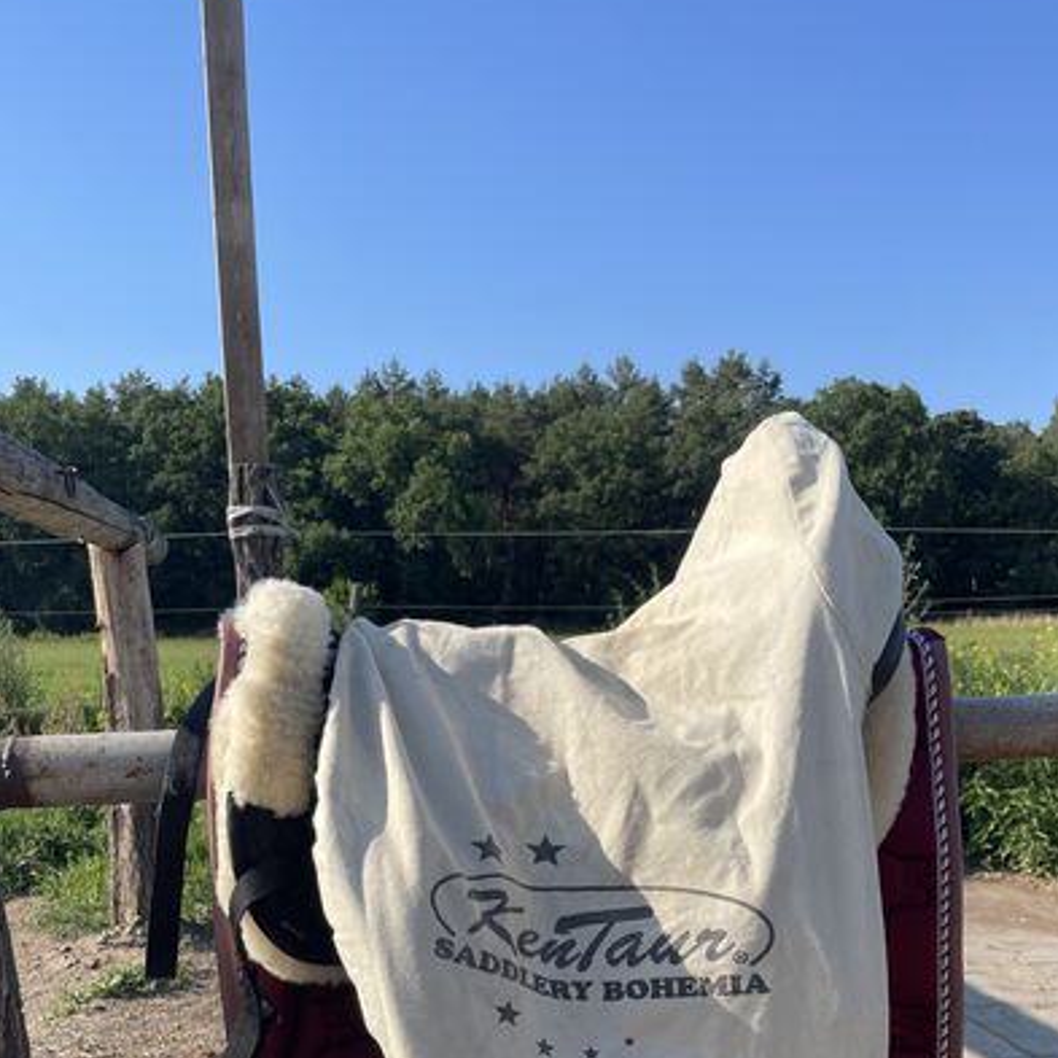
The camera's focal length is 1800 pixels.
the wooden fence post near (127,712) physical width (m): 0.14
